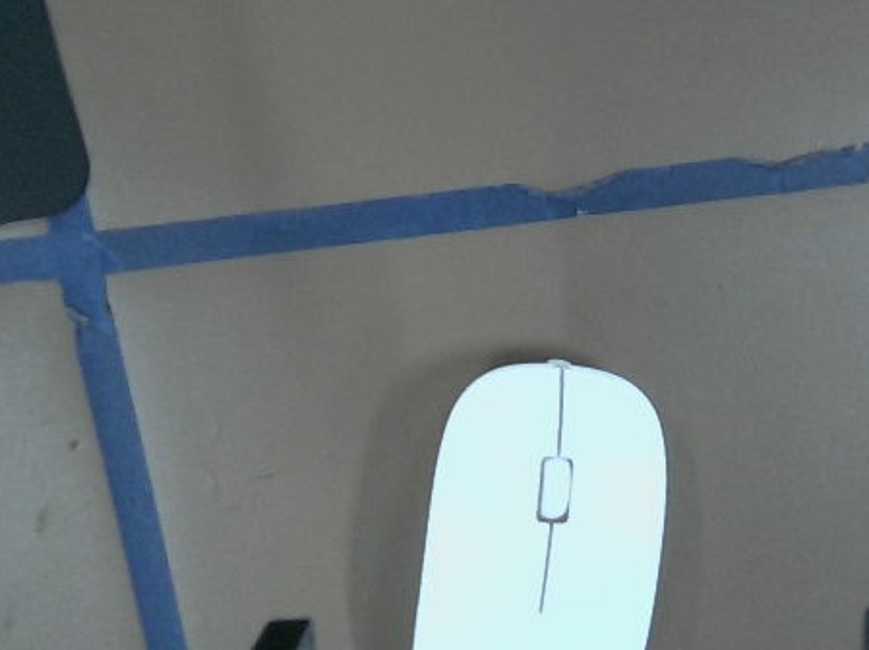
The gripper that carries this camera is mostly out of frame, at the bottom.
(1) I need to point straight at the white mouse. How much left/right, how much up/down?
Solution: left 0.005 meters; up 0.001 meters
